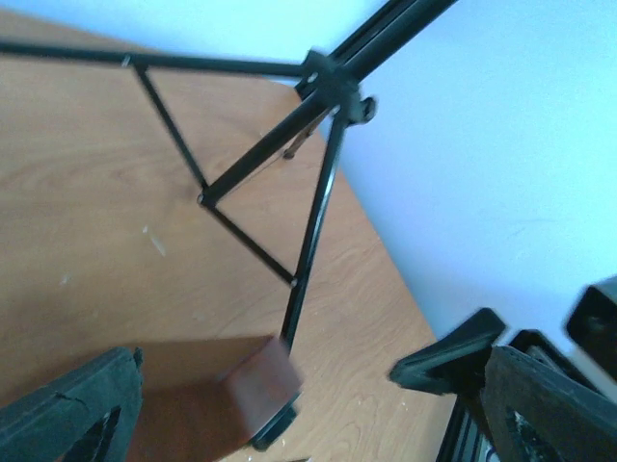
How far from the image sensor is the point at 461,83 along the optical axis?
2.265 ft

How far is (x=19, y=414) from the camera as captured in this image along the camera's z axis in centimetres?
6.1

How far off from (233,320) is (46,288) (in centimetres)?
17.5

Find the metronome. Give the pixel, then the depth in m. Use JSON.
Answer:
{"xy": [255, 385], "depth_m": 0.137}

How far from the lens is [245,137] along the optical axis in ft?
1.896

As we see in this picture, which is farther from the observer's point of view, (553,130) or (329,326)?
(553,130)

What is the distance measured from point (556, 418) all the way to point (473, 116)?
0.720 metres

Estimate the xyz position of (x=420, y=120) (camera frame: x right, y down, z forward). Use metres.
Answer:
(0.226, -0.218, 0.736)

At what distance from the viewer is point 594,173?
1.999ft

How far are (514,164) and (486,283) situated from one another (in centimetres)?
22.8

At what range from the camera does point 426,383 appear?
0.234 metres

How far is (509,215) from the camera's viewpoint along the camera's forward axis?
26.87 inches

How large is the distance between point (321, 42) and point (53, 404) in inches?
30.10

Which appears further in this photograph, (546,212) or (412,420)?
(546,212)

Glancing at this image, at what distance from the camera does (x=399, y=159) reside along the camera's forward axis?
2.526 ft

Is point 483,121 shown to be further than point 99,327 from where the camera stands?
Yes

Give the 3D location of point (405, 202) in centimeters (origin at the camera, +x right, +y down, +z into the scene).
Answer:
(20.6, -6.1, 77.7)

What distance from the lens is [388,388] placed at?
1.795 ft
